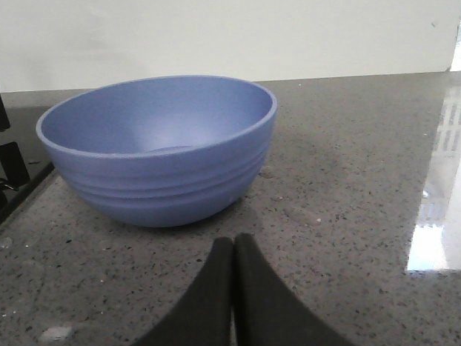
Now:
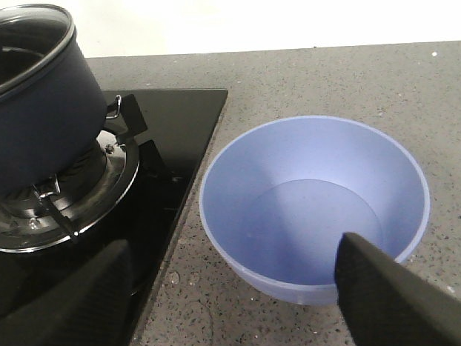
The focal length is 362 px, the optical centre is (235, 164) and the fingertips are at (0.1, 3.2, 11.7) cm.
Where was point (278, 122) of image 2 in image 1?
[142, 80]
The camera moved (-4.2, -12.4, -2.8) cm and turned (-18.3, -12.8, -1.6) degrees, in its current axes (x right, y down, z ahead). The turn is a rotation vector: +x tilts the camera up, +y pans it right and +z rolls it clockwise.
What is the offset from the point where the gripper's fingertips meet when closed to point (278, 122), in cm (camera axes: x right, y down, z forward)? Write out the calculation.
In image 1: (142, 80)
Lens distortion: small
With the camera's turn undone = (142, 80) rotated by (18.3, 12.8, 1.6) degrees = (223, -53)
Shift in y = -53 - 122 = -175 px
Pixels from centre = -53 - 164 = -217 px
Depth = (focal length * move down - pixels from centre * move ahead) / shift = (362 * (-12.4) - (-217) * (-2.8)) / (-175) = (-4488.8 - 607.6) / (-175) = -5096.4 / (-175) = 29.1 cm
Right of the camera = (x - centre x) * depth / focal length = (278 - 235) * 29.1 / 362 = 3.5 cm
Down from the camera = (y - centre y) * depth / focal length = (122 - 164) * 29.1 / 362 = -3.4 cm
From the fingertips = (right, down, depth) - fingertips = (3.5, -3.4, 29.1) - (0.1, 3.2, 11.7) = (3.4, -6.6, 17.4) cm
Is that point where the fingertips would close? no
